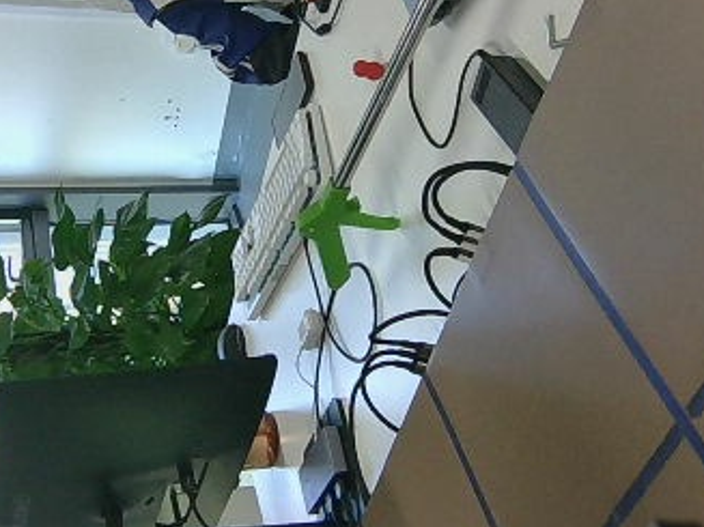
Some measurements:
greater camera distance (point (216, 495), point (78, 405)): Point (216, 495)
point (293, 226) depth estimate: 1.40 m
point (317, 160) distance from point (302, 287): 0.22 m
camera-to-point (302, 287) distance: 1.44 m
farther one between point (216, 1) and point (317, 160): Point (216, 1)
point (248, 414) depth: 1.17 m
